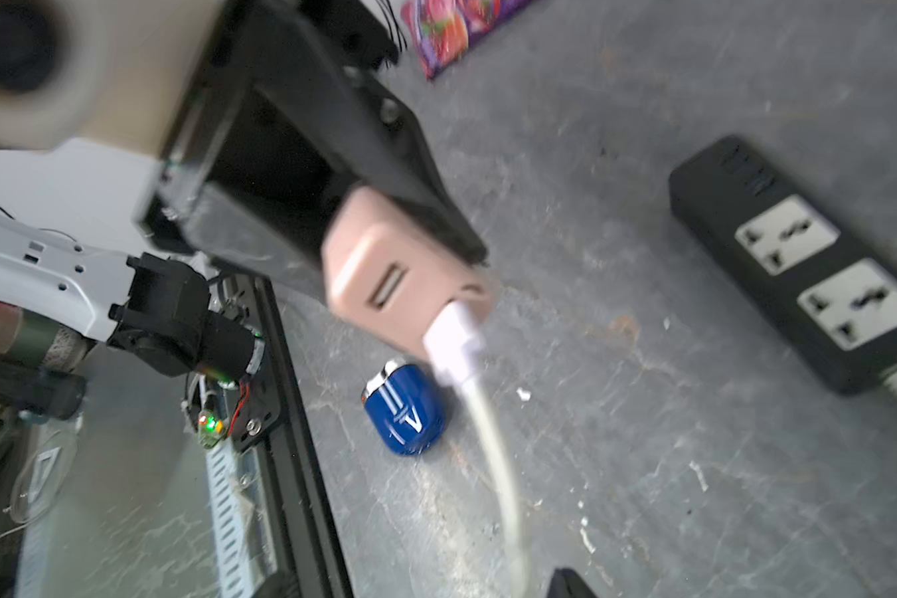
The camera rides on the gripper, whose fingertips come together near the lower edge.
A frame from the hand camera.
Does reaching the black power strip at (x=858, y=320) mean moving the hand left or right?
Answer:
Right.
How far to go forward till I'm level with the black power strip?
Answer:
139 mm.
